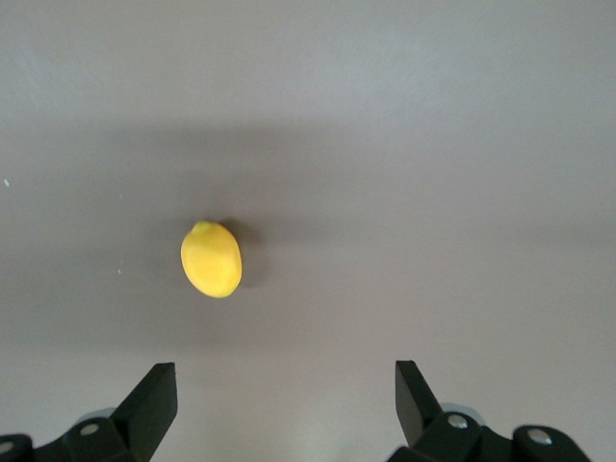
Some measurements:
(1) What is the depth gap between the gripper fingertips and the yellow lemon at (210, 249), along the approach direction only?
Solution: 24.3 centimeters
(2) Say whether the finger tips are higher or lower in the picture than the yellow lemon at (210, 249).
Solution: lower
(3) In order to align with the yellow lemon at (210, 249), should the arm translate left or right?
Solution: left
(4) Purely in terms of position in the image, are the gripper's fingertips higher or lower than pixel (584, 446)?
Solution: higher
